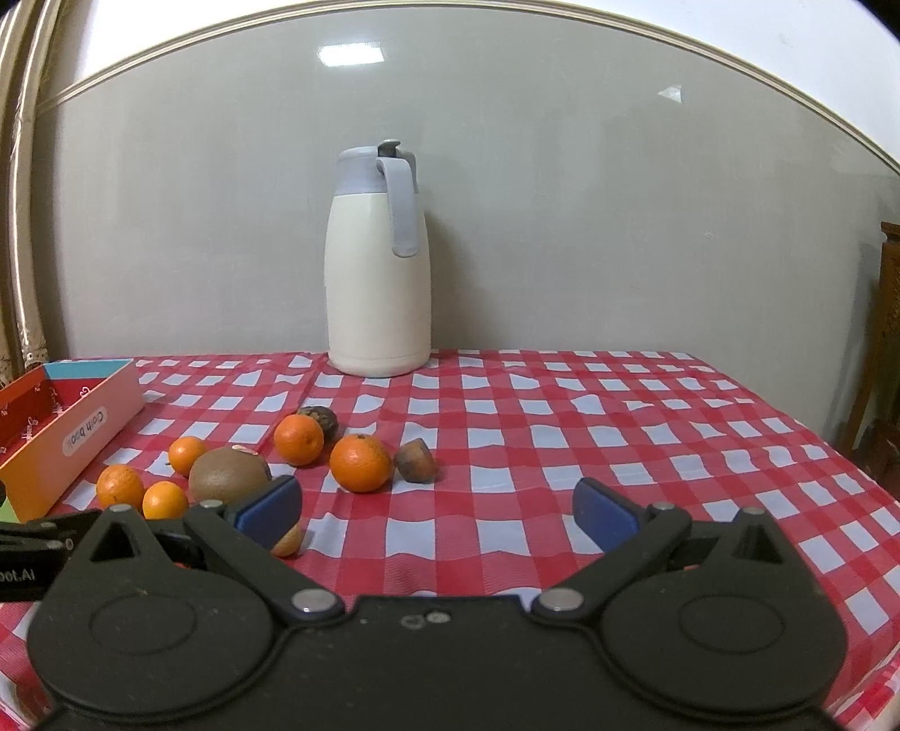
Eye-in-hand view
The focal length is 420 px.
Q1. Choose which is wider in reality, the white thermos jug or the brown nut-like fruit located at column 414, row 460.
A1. white thermos jug

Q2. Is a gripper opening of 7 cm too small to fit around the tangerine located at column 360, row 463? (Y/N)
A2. N

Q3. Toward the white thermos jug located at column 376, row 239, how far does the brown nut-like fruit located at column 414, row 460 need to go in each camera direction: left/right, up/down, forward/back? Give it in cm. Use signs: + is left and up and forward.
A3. +4.9, +20.4, +14.1

